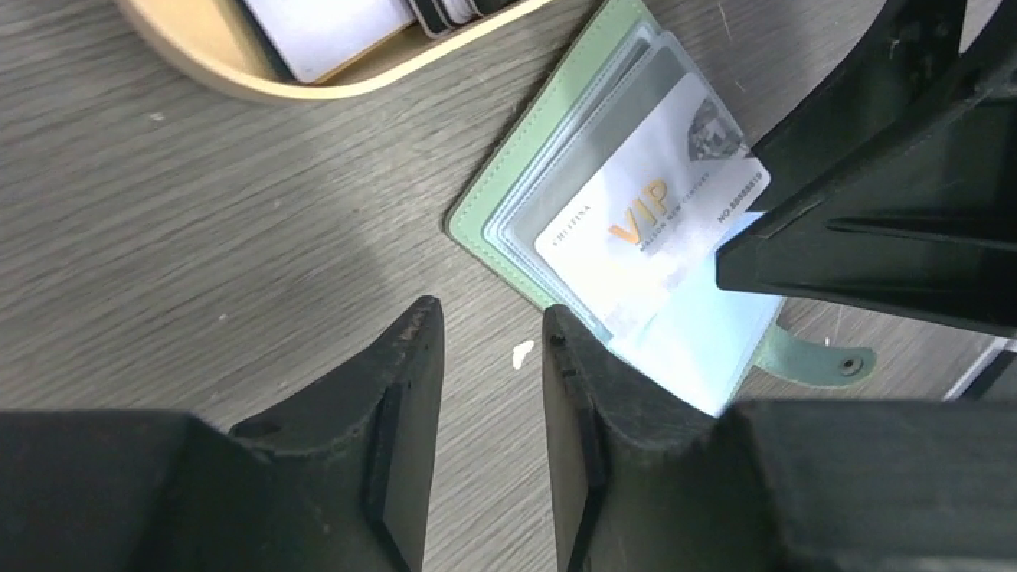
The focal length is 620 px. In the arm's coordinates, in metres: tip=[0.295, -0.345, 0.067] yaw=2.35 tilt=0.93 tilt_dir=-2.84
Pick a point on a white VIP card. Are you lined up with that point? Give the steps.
White VIP card: pixel (640, 228)
Spot straight below the gripper: (409, 287)
Error right in the image ≈ 0.092 m
Error up in the image ≈ 0.015 m
Image right, in the arm's axes = (cos(yaw), sin(yaw)) = (cos(2.35), sin(2.35)) = (-0.703, 0.711)
Image up, in the arm's axes = (-sin(yaw), cos(yaw)) = (-0.711, -0.703)
Move = error right * image right + error up * image up = 0.092 * (-0.703, 0.711) + 0.015 * (-0.711, -0.703) = (-0.075, 0.055) m
New position = tip + move = (0.295, -0.345) + (-0.075, 0.055) = (0.220, -0.290) m
Distance to move = sqrt((-0.075)^2 + 0.055^2) = 0.093 m
Lined up (within 0.02 m)? 0.093 >= 0.02, so no
